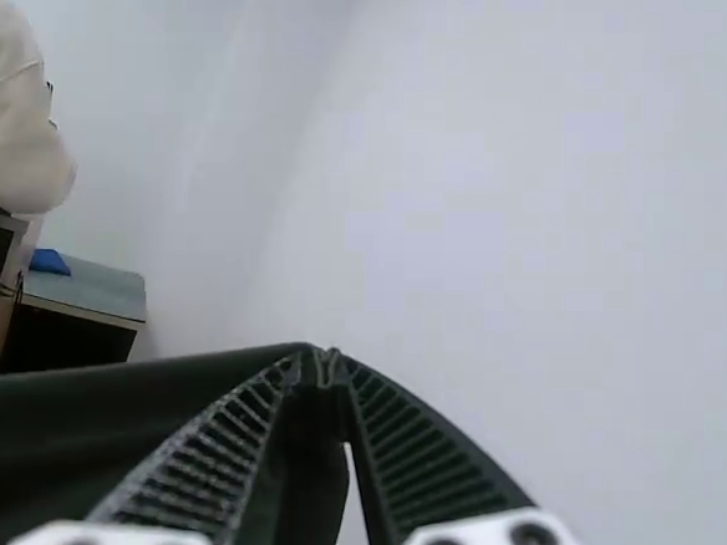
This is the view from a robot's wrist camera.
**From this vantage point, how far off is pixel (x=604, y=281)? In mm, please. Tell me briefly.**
Roughly 526 mm from the viewpoint.

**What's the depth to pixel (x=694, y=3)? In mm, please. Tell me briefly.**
Roughly 523 mm from the viewpoint.

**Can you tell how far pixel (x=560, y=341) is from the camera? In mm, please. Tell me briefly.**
Looks like 545 mm.

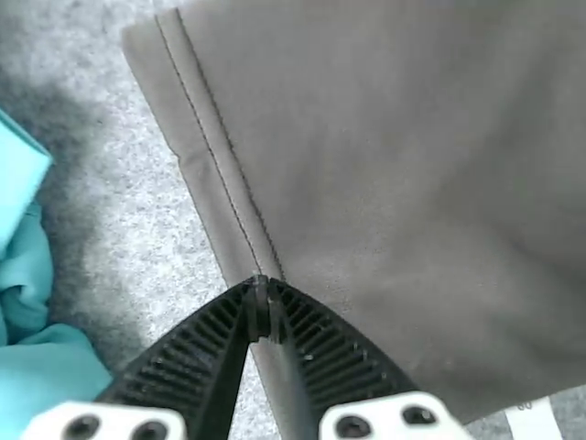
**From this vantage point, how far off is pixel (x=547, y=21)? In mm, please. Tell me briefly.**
Roughly 131 mm from the viewpoint.

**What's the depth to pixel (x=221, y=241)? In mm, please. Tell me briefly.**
Roughly 144 mm from the viewpoint.

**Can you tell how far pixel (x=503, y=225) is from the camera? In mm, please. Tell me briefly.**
Looks like 137 mm.

